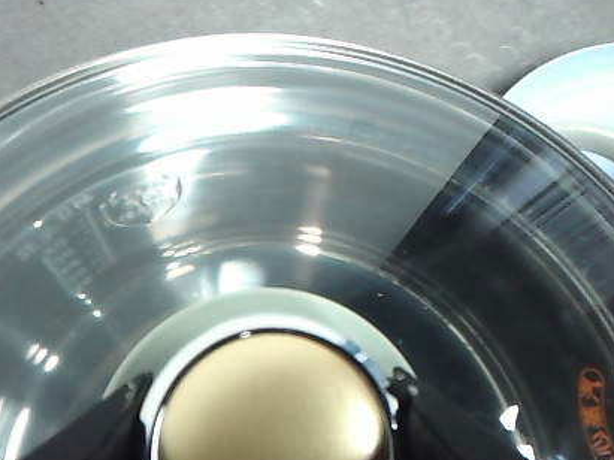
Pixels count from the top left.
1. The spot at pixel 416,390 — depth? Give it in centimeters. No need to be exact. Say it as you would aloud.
twelve centimetres
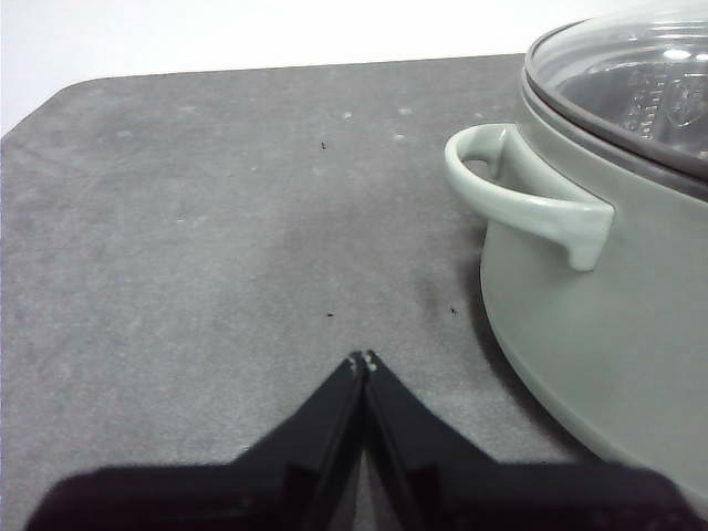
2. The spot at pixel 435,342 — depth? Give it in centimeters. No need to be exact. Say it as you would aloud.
twenty-eight centimetres
